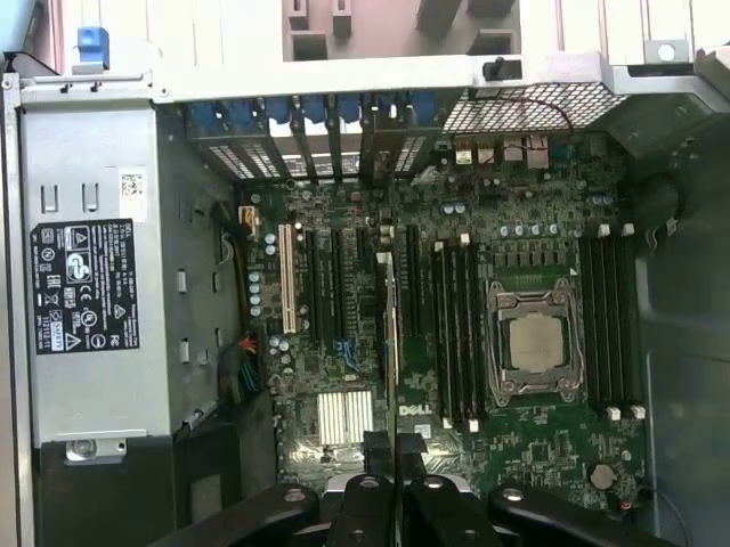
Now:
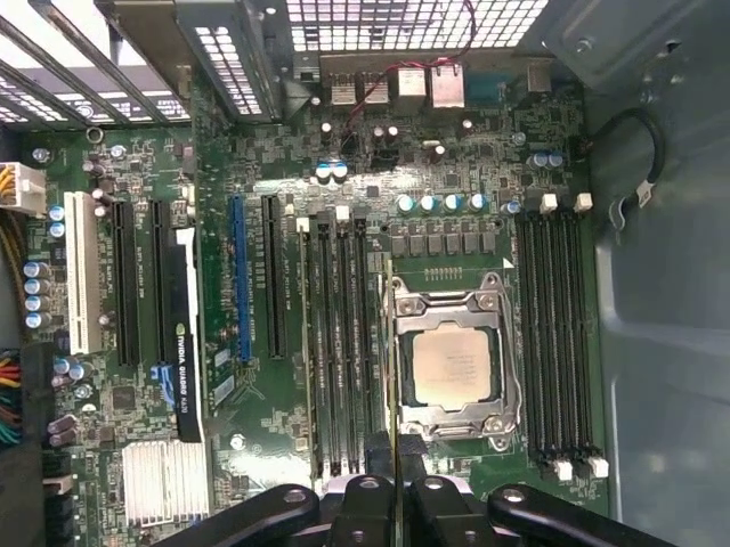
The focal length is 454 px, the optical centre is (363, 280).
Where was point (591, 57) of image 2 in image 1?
[637, 142]
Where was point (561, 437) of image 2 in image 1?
[611, 392]
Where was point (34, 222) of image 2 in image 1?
[251, 244]
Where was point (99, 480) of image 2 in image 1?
[295, 419]
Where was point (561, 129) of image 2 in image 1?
[611, 177]
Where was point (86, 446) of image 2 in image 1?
[286, 396]
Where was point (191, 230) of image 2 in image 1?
[388, 254]
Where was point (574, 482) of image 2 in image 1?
[620, 424]
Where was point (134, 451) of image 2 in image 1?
[323, 399]
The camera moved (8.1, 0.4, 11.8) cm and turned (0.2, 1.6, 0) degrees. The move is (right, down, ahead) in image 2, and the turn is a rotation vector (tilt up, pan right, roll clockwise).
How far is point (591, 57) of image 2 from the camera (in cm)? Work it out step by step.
In image 1: (637, 142)
Lens distortion: small
Without the rotation = (637, 142) rotated by (-0.2, -1.6, 0) degrees = (620, 146)
Shift in y = 146 - 57 = 89 px
Pixels from centre = 146 - 280 = -134 px
Depth = (focal length · move down - pixels from centre · move ahead) / shift = (454 · 0.4 - (-134) · 11.8) / 89 = (181.6 - (-1581.2)) / 89 = 1762.8 / 89 = 19.8 cm
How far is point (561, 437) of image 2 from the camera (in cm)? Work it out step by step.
In image 1: (611, 392)
Lens distortion: small
Without the rotation = (611, 392) rotated by (-0.2, -1.6, 0) degrees = (595, 392)
Shift in y = 392 - 437 = -45 px
Pixels from centre = 392 - 280 = 112 px
Depth = (focal length · move down - pixels from centre · move ahead) / shift = (454 · 0.4 - 112 · 11.8) / (-45) = (181.6 - 1321.6) / (-45) = -1140 / (-45) = 25.3 cm
